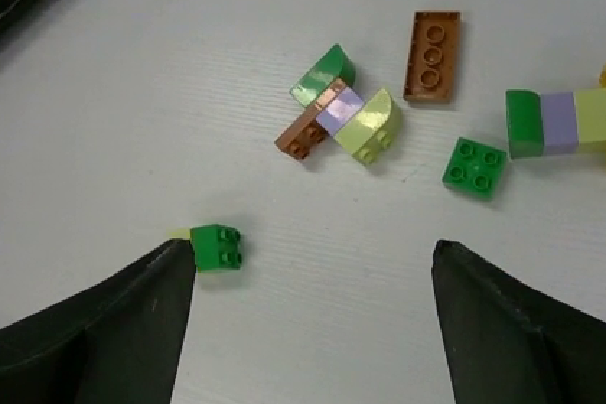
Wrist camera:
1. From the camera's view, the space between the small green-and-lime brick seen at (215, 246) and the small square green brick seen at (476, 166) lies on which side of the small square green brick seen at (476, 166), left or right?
Left.
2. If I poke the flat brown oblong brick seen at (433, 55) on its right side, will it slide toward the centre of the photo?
Yes.
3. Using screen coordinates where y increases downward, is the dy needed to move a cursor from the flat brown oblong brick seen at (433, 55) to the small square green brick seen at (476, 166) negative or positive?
Positive.
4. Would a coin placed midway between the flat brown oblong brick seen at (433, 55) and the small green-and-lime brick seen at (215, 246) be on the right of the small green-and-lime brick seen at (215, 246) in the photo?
Yes.
